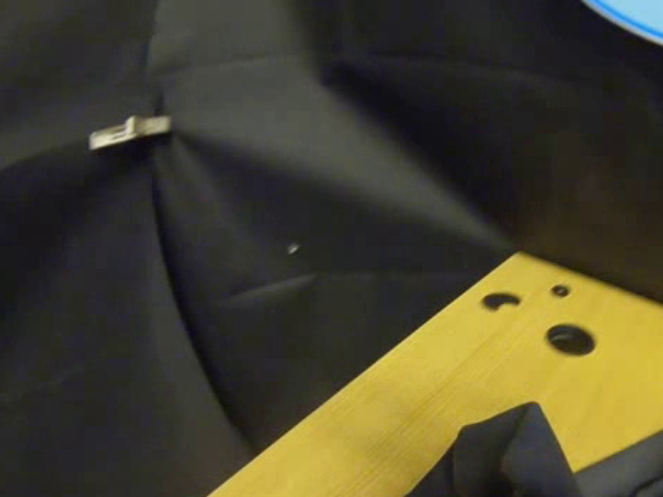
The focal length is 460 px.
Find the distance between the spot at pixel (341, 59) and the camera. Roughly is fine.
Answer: 0.54 meters
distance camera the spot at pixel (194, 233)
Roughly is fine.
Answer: 0.62 meters
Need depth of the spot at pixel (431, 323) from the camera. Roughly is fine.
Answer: 0.47 meters
